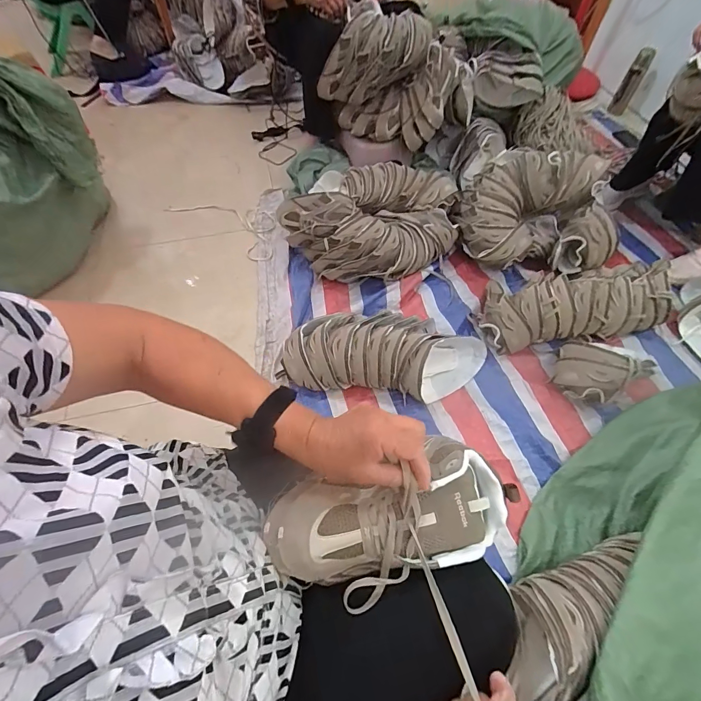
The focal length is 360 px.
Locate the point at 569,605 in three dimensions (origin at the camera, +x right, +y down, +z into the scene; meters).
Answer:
(0.342, 0.398, 0.560)

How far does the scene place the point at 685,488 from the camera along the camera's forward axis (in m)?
0.591

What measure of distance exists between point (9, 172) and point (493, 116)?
1.493 m

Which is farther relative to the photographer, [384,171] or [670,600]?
[384,171]

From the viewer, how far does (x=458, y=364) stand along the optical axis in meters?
0.935

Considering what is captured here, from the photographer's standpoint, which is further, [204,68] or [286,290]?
[204,68]

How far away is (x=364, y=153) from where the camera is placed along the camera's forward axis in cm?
121.4

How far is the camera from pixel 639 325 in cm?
92.5

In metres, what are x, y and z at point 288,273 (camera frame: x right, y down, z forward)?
(-0.199, -0.244, 1.146)

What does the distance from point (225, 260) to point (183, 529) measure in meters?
1.094

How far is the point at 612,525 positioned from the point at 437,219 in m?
0.866

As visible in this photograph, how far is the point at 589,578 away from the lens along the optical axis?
591 mm

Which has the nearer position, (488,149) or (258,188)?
(488,149)

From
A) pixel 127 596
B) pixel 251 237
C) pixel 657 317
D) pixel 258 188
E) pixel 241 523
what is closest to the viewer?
pixel 127 596

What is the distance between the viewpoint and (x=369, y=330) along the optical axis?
2.758ft

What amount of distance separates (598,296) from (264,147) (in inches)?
54.94

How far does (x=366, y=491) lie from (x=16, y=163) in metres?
1.144

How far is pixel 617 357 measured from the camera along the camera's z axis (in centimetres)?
81.2

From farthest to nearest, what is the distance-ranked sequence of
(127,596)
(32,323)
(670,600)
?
1. (670,600)
2. (32,323)
3. (127,596)

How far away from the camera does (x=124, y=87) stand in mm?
1728

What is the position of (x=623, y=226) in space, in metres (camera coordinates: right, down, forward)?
(0.944, -0.427, 1.240)

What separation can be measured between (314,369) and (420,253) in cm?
49.7

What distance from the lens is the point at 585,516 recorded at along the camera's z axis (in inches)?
29.50
